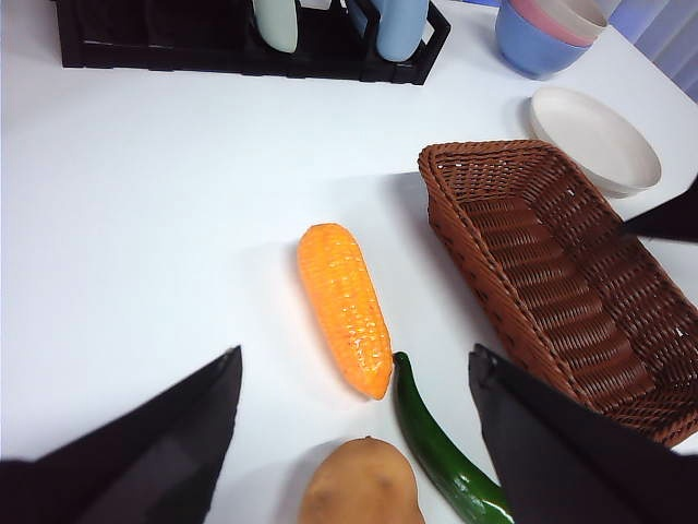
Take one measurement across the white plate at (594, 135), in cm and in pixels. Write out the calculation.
Real size ≈ 19.6 cm
Edge pixels: (536, 90), (649, 187)
Apparent size = √((649 − 536)² + (187 − 90)²) = 149 px
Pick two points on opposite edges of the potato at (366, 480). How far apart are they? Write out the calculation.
Real size ≈ 5.7 cm
Edge pixels: (310, 480), (416, 480)
Apparent size = 416 − 310 = 106 px
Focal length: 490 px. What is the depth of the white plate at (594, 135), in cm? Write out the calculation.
Distance = focal length × real size / apparent size = 490 × 19.6 / 149 = 64.5 cm
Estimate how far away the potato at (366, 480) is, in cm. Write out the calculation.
Distance = focal length × real size / apparent size = 490 × 5.7 / 106 = 26.3 cm
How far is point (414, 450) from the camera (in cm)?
32.9
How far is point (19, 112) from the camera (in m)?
0.398
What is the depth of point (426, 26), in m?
0.629
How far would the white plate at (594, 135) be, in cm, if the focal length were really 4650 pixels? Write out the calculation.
Distance = focal length × real size / apparent size = 4650 × 19.6 / 149 = 611.7 cm
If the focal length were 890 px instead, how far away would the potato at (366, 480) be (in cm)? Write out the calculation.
Distance = focal length × real size / apparent size = 890 × 5.7 / 106 = 47.9 cm
